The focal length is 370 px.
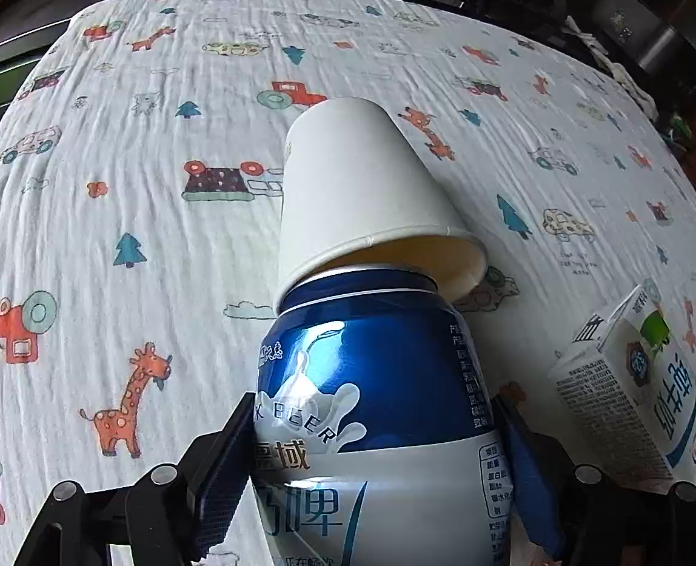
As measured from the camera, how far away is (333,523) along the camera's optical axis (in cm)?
7.5

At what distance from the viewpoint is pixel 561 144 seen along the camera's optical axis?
0.269m

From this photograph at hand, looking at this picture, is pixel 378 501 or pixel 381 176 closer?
pixel 378 501

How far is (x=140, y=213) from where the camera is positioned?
0.161m

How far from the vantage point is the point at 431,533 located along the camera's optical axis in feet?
0.229

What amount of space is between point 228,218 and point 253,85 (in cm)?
11.2

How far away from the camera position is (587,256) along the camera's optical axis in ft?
0.694

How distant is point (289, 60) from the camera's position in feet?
0.788

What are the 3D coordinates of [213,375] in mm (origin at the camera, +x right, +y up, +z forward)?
(-53, -35, 136)

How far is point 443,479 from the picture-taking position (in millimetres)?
75

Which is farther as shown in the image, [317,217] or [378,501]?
[317,217]

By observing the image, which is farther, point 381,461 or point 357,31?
point 357,31

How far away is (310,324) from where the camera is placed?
0.091 meters

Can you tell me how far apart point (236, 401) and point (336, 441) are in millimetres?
66

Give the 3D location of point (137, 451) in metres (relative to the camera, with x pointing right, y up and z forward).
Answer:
(-0.082, -0.062, 0.116)

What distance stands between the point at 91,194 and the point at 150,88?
9.5cm

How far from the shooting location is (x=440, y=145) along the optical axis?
22.4 centimetres

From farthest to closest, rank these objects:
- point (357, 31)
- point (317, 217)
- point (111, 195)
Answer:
point (357, 31) > point (111, 195) > point (317, 217)

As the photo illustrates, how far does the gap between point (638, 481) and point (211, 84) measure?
347 mm

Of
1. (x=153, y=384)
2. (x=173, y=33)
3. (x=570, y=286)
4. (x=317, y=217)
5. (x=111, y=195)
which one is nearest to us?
(x=317, y=217)

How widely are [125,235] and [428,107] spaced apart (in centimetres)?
21.1

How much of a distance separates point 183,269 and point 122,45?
24.3 centimetres

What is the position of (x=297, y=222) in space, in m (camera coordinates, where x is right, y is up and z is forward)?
(-0.015, 0.018, 0.113)
